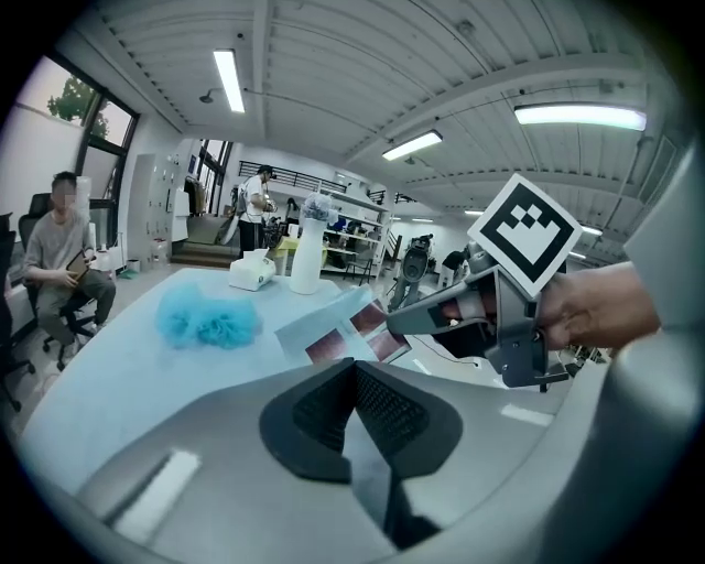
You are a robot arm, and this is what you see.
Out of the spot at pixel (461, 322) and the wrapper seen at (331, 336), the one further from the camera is the wrapper seen at (331, 336).
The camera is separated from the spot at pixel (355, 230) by 4.00 m.
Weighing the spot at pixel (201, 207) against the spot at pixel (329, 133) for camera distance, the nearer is the spot at pixel (329, 133).
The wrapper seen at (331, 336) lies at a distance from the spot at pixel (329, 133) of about 3.86 m.
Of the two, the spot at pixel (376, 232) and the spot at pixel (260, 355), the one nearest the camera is the spot at pixel (260, 355).
